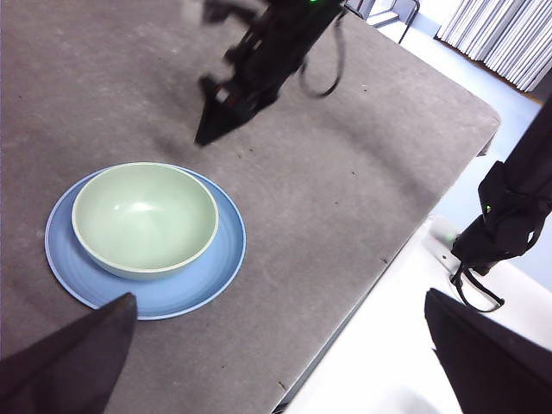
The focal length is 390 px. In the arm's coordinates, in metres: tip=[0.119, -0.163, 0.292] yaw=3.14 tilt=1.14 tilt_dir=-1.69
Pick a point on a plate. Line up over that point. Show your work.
Plate: pixel (219, 267)
Going straight down, the gripper lands: below the image
Offset right in the image ≈ -0.007 m
Offset up in the image ≈ 0.189 m
Image right, in the arm's axes = (cos(yaw), sin(yaw)) = (cos(3.14), sin(3.14)) = (-1.000, 0.002)
Image up, in the arm's axes = (-sin(yaw), cos(yaw)) = (-0.002, -1.000)
Move = offset right × image right + offset up × image up = -0.007 × (-1.000, 0.002) + 0.189 × (-0.002, -1.000) = (0.007, -0.189) m
Goal = tip + move = (0.119, -0.163) + (0.007, -0.189) = (0.126, -0.352) m
Length of the move = √(0.007² + (-0.189)²) = 0.189 m
Already lined up (within 0.02 m)? 0.189 ≥ 0.02, so no
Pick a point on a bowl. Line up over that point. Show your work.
Bowl: pixel (142, 216)
Going straight down, the gripper lands: below the image
Offset right in the image ≈ -0.100 m
Offset up in the image ≈ 0.238 m
Image right, in the arm's axes = (cos(yaw), sin(yaw)) = (cos(3.14), sin(3.14)) = (-1.000, 0.002)
Image up, in the arm's axes = (-sin(yaw), cos(yaw)) = (-0.002, -1.000)
Move = offset right × image right + offset up × image up = -0.100 × (-1.000, 0.002) + 0.238 × (-0.002, -1.000) = (0.100, -0.238) m
Goal = tip + move = (0.119, -0.163) + (0.100, -0.238) = (0.219, -0.401) m
Length of the move = √(0.100² + (-0.238)²) = 0.258 m
Already lined up (within 0.02 m)? 0.258 ≥ 0.02, so no
